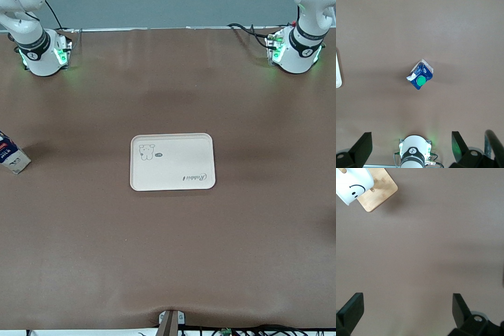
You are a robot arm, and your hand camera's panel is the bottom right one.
> Does reaching the cup @ (346, 179) mean moving the hand left or right?
left
> If the gripper moves 30 cm in the direction it points, is it still short of the cup @ (346, 179), or not?
no
